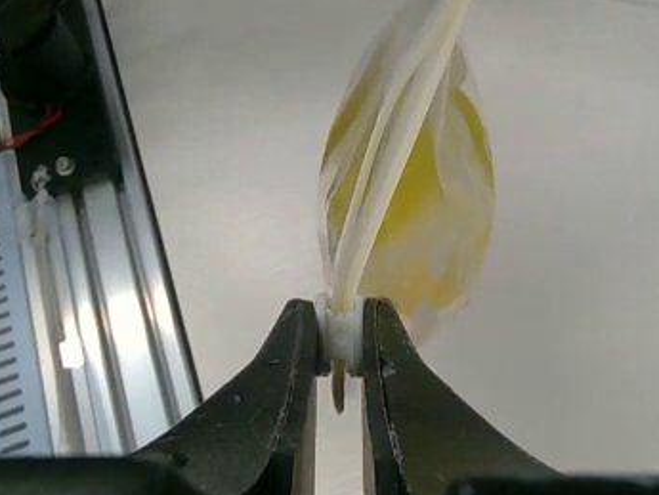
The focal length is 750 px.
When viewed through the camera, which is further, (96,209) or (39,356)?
(96,209)

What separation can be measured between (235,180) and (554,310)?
23.0 cm

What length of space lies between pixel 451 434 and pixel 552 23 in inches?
20.41

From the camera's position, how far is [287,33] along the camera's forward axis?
571mm

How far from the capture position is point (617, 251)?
0.465m

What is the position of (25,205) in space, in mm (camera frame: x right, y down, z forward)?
(-213, -30, 533)

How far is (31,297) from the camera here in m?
0.504

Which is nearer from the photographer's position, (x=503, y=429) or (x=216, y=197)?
(x=503, y=429)

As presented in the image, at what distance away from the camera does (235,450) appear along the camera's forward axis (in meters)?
0.080

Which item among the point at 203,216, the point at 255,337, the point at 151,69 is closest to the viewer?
the point at 255,337

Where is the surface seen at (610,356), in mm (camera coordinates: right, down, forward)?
(166, 64, 439)

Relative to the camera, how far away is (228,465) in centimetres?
7.5

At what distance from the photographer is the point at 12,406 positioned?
47.4cm

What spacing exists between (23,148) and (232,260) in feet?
0.600

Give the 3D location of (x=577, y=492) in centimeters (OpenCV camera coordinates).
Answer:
(1.1, 1.1, 3.4)

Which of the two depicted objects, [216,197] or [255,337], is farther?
[216,197]

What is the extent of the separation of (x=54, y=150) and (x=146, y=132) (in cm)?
6.5

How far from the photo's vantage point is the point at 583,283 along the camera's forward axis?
45.9 cm

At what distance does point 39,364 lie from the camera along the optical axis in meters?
0.484

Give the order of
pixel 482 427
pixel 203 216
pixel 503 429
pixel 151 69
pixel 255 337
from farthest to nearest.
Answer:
pixel 151 69 → pixel 203 216 → pixel 255 337 → pixel 503 429 → pixel 482 427

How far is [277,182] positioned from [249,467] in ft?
1.473

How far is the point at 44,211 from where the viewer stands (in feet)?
1.736

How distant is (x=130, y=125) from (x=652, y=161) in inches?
14.58
